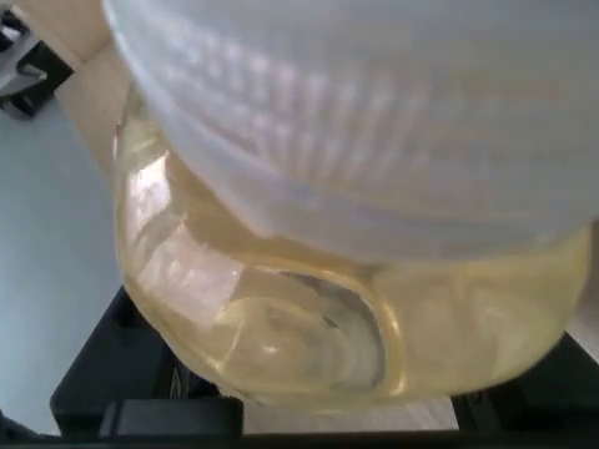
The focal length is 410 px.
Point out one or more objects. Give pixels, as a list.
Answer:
- ribbed cap (394,112)

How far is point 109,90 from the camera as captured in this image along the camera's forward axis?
0.595 metres

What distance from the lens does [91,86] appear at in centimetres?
61.4

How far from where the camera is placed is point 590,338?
30.9 centimetres

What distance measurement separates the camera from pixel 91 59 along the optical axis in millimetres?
644
